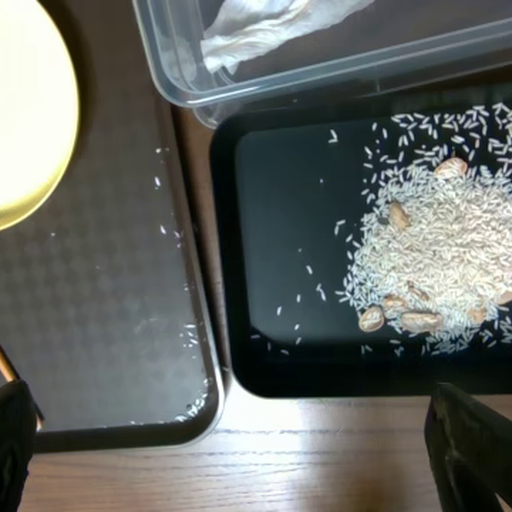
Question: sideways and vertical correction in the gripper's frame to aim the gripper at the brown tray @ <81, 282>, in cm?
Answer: 11.2 to the left; 9.7 down

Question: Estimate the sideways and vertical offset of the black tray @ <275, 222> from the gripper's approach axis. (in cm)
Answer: 3.4 to the right; 4.4 down

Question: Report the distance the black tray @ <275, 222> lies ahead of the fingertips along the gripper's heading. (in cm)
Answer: 23.3

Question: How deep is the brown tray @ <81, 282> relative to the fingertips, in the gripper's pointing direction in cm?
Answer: 24.3

